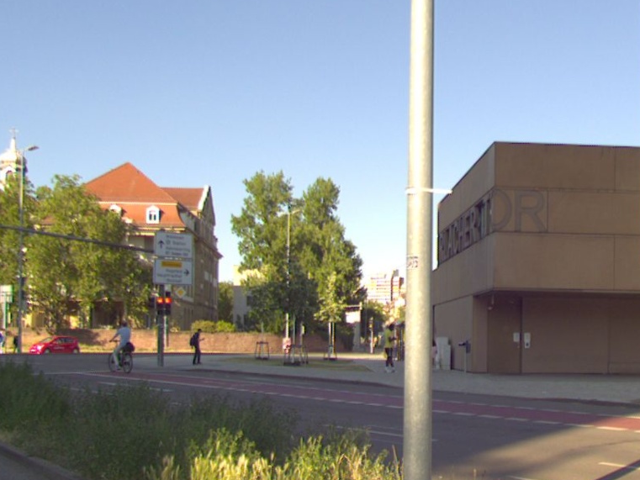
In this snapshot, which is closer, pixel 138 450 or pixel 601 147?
pixel 138 450

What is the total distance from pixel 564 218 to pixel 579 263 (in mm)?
1508

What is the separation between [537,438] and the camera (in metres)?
12.3

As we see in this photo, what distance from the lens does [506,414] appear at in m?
16.4

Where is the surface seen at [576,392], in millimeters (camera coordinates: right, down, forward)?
(7446, 4264, 23451)

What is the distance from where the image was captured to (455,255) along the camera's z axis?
34.2m

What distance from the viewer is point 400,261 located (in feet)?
18.5

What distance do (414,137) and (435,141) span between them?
161 millimetres

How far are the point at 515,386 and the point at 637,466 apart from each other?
15942 millimetres

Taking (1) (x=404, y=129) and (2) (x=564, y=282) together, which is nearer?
(1) (x=404, y=129)

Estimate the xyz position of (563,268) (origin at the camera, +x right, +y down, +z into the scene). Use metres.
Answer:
(7.96, 0.89, 26.65)

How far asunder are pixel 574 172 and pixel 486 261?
4.01m

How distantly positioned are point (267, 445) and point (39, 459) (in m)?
2.53

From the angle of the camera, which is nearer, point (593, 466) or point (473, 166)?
point (593, 466)

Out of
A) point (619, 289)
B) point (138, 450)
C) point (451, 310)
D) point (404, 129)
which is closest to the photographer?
point (404, 129)

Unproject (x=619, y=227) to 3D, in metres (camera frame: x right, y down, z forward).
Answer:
(9.82, -0.43, 26.84)

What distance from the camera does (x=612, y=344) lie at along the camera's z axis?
99.7 ft

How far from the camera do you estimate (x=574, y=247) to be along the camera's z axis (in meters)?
26.8

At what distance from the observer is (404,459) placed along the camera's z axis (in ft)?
35.4

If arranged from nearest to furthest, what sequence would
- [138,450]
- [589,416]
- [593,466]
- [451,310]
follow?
1. [138,450]
2. [593,466]
3. [589,416]
4. [451,310]

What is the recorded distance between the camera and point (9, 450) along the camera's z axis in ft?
33.3

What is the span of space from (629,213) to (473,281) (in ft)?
19.6

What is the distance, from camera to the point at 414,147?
232 inches
